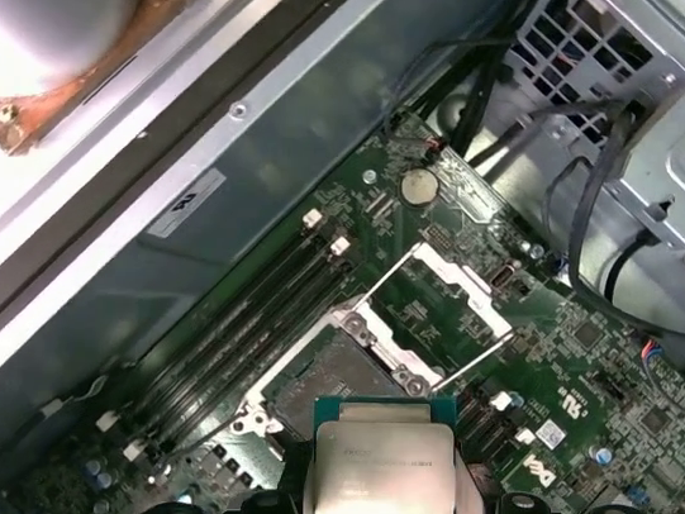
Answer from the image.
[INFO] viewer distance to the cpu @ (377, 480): 15.0 cm
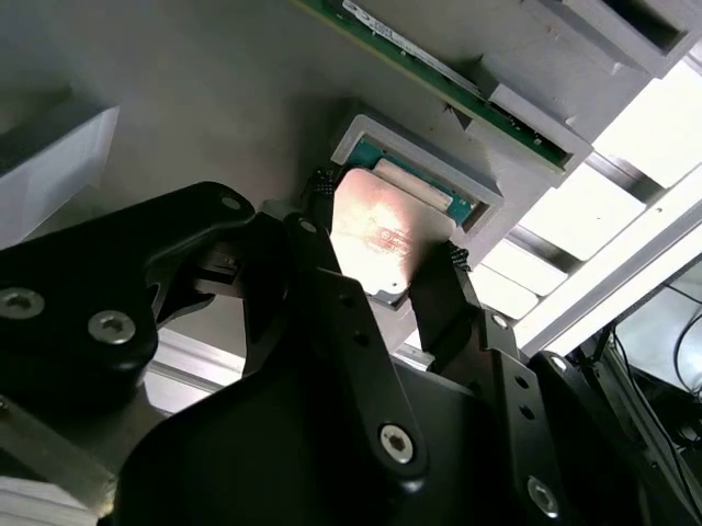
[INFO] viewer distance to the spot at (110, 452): 5.8 cm
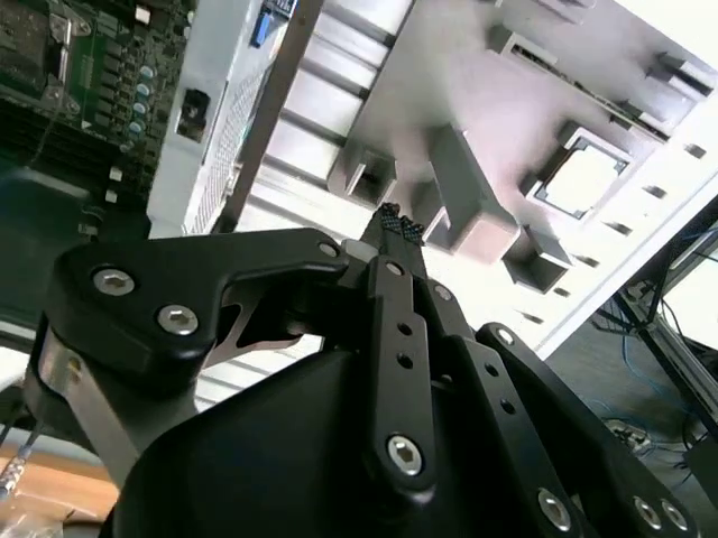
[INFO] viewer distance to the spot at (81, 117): 31.6 cm
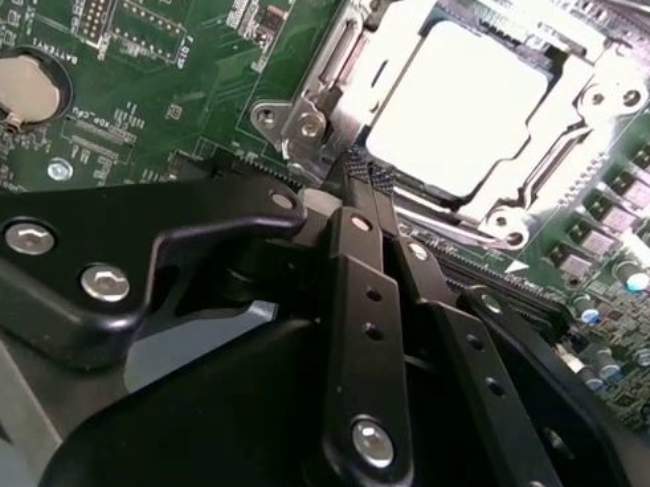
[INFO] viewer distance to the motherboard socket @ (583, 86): 15.0 cm
